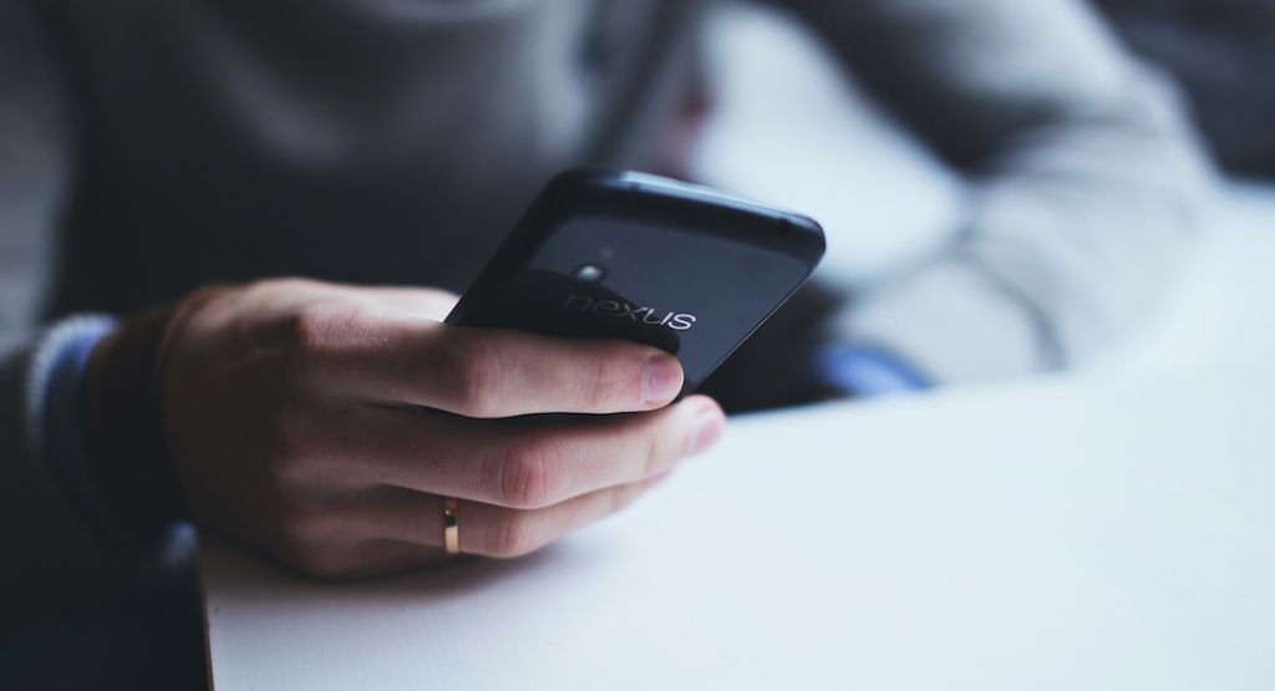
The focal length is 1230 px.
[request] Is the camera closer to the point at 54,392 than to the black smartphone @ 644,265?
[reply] No
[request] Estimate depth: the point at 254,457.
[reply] The depth of the point at 254,457 is 34.2 cm.
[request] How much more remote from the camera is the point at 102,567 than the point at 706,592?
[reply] The camera's distance to the point at 102,567 is greater than its distance to the point at 706,592 by 5.7 cm.
